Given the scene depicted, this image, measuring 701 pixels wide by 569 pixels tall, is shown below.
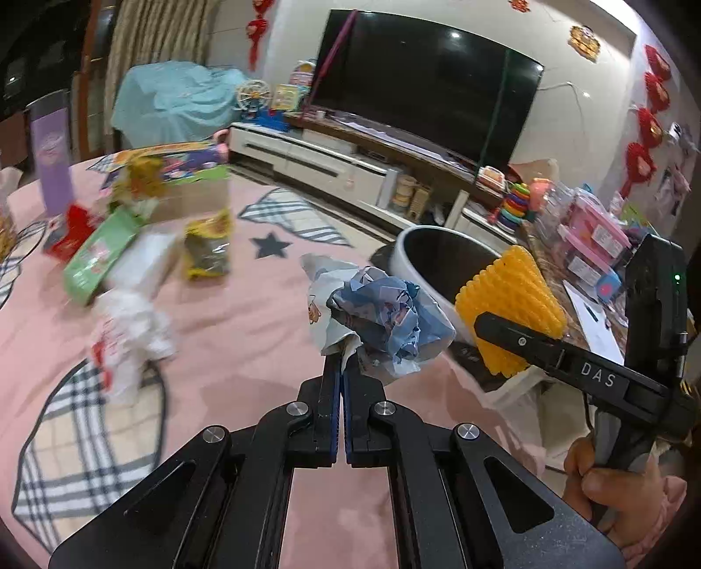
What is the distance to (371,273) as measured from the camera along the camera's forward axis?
0.133 meters

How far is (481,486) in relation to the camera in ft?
0.143

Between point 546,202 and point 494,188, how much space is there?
37.7 centimetres

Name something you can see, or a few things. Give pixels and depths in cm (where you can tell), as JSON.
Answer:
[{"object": "green packet", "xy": [99, 258]}, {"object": "purple tumbler", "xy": [53, 158]}, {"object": "bin", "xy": [421, 263]}, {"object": "TV cabinet", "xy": [324, 162], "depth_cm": 132.4}, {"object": "white plastic bag", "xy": [127, 337], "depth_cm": 11.4}, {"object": "yellow net", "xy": [511, 311]}]

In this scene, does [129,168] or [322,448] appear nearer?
[322,448]

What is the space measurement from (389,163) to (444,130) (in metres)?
0.340

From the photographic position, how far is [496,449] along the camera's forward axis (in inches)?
2.14

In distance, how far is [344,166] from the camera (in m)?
1.286

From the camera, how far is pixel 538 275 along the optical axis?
144 millimetres

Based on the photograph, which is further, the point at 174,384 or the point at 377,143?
the point at 377,143

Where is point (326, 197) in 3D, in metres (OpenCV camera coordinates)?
(-0.061, -0.506, 1.444)

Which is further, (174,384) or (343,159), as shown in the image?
(343,159)

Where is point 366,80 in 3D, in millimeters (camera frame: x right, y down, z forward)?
(155, -1115, 1134)

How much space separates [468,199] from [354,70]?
3.070 feet

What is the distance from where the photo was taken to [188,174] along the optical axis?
279mm

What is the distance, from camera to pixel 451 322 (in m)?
0.223

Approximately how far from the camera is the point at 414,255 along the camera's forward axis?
0.358 meters

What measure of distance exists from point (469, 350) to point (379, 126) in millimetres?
1394
